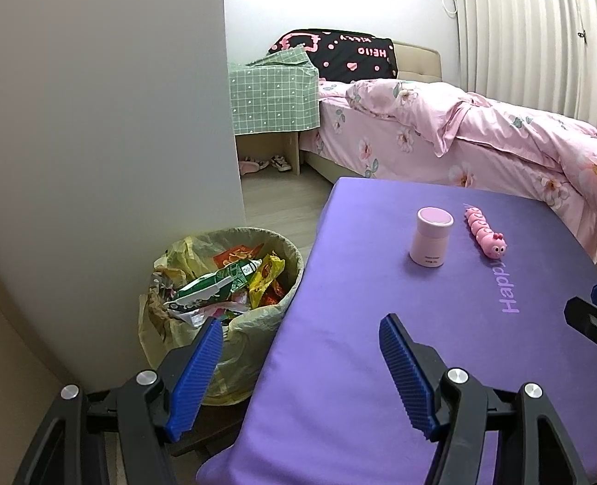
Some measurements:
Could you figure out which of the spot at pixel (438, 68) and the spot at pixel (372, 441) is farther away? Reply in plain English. The spot at pixel (438, 68) is deeper.
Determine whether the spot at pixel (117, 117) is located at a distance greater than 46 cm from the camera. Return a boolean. false
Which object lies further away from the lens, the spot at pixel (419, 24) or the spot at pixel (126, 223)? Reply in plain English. The spot at pixel (419, 24), by depth.
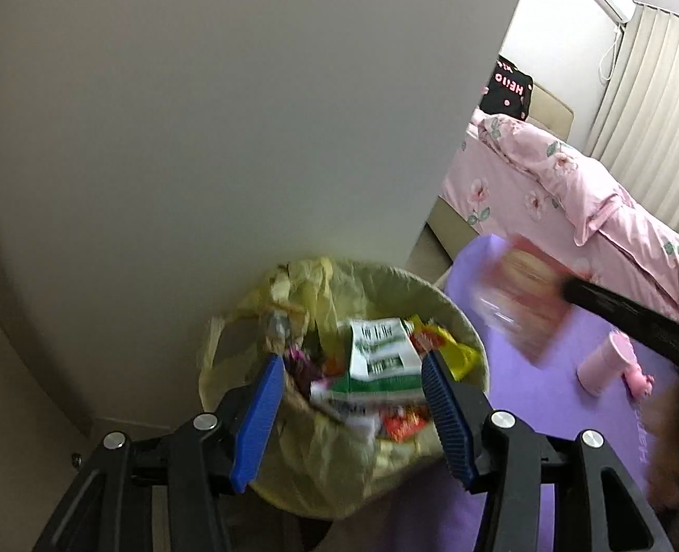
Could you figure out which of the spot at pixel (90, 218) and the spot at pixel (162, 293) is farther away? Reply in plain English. The spot at pixel (162, 293) is deeper.
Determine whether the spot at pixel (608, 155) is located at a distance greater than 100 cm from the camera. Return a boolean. true
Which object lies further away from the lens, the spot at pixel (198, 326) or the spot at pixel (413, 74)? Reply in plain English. The spot at pixel (198, 326), by depth.
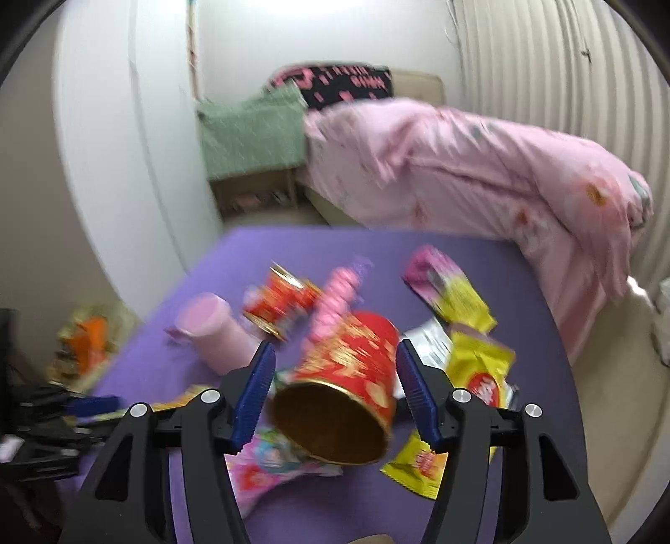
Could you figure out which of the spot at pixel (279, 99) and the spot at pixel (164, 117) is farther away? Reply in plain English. The spot at pixel (279, 99) is deeper.
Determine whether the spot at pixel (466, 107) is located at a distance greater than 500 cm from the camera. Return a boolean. false
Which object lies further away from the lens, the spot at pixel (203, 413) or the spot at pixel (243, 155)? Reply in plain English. The spot at pixel (243, 155), by depth.
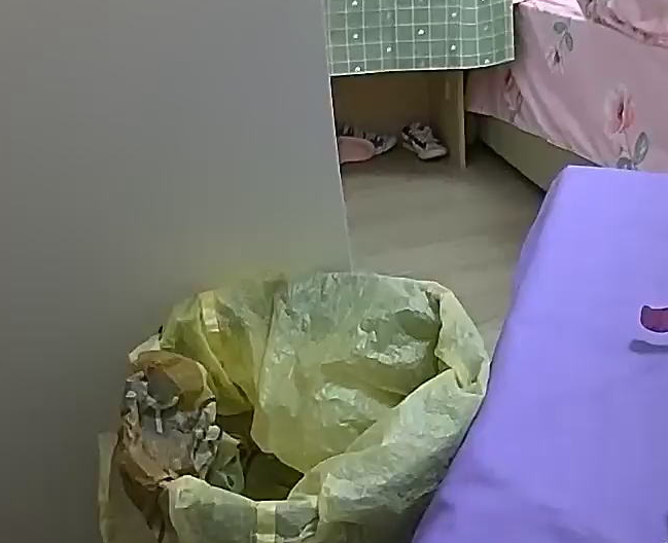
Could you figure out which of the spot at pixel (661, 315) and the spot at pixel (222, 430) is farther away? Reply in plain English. The spot at pixel (222, 430) is deeper.
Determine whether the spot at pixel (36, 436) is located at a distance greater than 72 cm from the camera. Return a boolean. false
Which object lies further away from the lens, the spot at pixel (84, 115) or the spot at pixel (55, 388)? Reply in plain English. The spot at pixel (55, 388), by depth.
